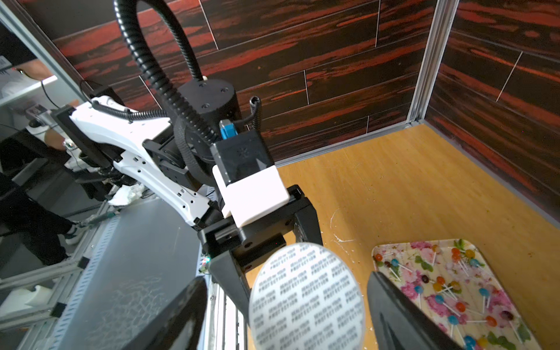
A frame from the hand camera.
What is the depth value of the lid?
(A) 0.046 metres (B) 0.090 metres
B
For alignment with the lid, what lateral step should the arm take?
right 0.010 metres
